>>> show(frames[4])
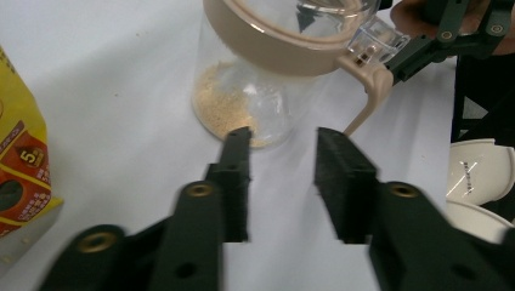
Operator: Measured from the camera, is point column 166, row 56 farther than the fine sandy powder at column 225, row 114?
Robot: Yes
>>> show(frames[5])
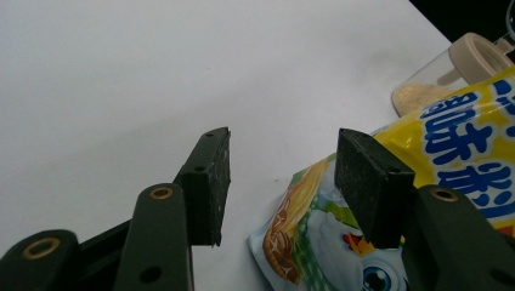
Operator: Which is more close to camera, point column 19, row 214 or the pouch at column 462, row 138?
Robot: The pouch at column 462, row 138
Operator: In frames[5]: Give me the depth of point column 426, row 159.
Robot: 10.6 cm
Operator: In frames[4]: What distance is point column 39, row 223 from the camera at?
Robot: 12.9 cm
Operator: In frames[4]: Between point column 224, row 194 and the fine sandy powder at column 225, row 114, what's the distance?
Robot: 9.8 cm
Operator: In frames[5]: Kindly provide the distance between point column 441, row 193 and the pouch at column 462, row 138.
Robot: 4.3 cm
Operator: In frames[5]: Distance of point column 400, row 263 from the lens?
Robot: 9.9 cm
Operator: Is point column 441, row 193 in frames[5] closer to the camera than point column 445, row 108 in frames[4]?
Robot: Yes
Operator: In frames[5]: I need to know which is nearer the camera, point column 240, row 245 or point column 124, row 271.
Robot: Point column 124, row 271
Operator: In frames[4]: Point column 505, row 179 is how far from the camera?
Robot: 25.3 cm
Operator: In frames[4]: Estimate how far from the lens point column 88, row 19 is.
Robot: 19.6 cm
